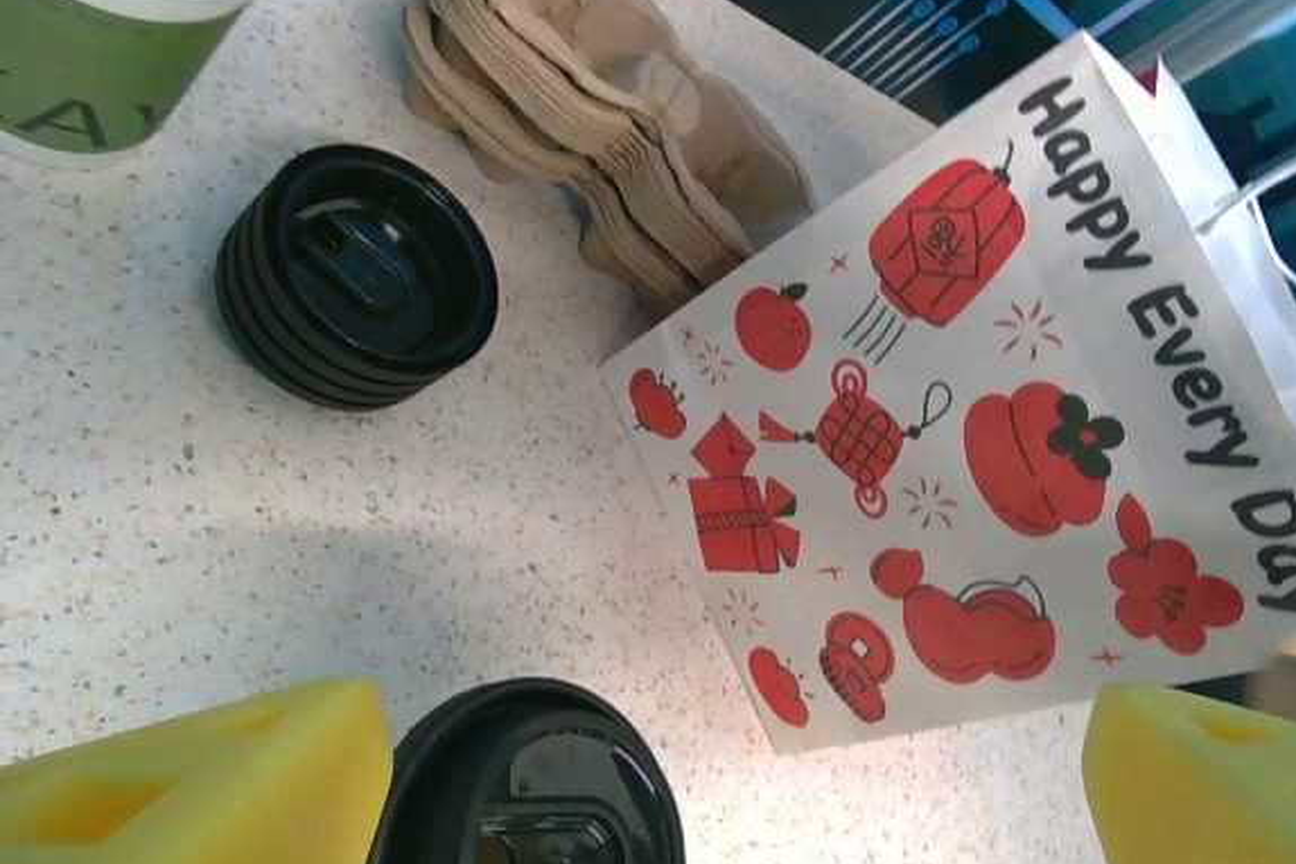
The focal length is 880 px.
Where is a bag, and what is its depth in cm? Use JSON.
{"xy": [981, 465], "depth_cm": 32.5}
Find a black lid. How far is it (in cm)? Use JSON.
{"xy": [529, 826], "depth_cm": 20.1}
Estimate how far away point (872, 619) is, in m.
0.37
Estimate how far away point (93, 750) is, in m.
0.07
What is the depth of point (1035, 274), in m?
0.30
